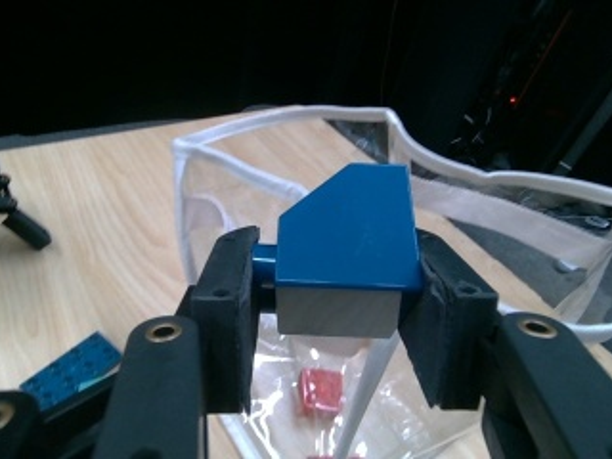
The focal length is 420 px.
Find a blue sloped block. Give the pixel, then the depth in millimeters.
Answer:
(349, 238), 91 millimeters

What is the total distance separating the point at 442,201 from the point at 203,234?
183 millimetres

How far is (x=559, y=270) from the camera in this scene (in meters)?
0.325

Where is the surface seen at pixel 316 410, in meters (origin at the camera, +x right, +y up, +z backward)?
(0.008, -0.140, -0.321)

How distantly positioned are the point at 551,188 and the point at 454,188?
0.202 feet

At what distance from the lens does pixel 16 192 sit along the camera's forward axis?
1.405 feet

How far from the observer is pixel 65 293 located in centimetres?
35.4

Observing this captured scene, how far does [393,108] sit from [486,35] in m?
0.426

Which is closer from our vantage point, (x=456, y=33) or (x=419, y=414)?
(x=419, y=414)

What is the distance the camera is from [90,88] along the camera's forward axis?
134.1 centimetres

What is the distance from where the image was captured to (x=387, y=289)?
85mm

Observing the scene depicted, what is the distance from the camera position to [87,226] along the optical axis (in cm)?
41.6

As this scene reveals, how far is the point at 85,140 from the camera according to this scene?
20.42 inches

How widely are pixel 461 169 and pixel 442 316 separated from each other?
22.3 cm

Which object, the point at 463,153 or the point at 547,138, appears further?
the point at 463,153

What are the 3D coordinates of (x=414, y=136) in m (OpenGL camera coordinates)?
(0.435, 0.375, -1.696)

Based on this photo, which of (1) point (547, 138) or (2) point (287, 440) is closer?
(2) point (287, 440)

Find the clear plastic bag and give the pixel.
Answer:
(519, 201)

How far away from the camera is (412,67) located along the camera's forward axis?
5.147 feet
